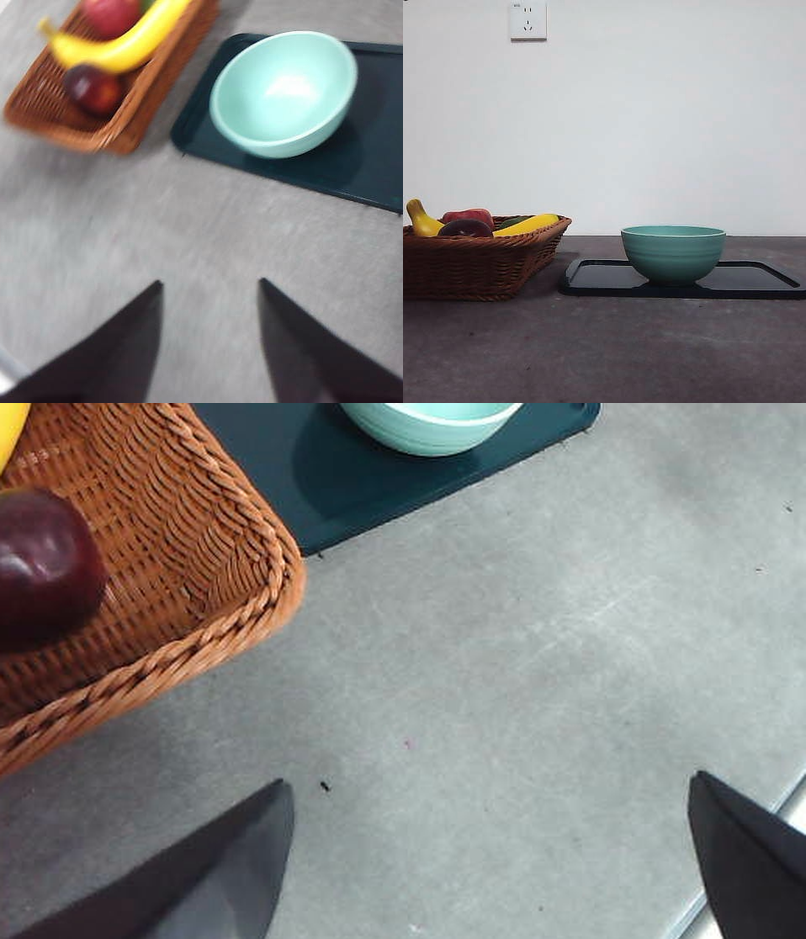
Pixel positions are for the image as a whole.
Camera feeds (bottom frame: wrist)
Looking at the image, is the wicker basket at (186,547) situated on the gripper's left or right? left
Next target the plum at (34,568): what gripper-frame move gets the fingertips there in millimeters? 164 to the left, 2 up, 139 forward
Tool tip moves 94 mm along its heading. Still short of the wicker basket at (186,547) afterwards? yep
